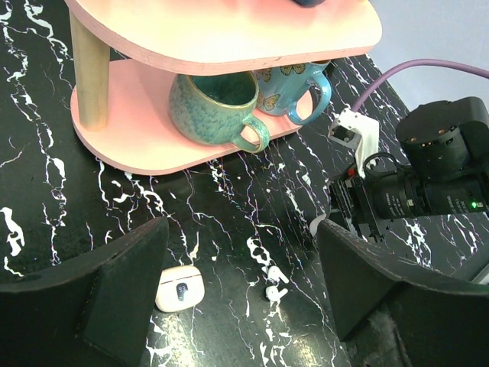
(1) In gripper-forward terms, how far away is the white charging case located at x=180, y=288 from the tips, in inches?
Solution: 1.5 in
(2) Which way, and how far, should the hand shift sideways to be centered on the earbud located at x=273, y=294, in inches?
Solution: 1.5 in to the right
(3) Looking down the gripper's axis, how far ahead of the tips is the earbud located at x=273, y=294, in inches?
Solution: 2.2 in
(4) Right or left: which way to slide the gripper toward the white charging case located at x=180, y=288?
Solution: left
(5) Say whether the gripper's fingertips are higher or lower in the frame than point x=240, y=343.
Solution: higher
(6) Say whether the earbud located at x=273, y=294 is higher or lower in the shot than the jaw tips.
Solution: lower
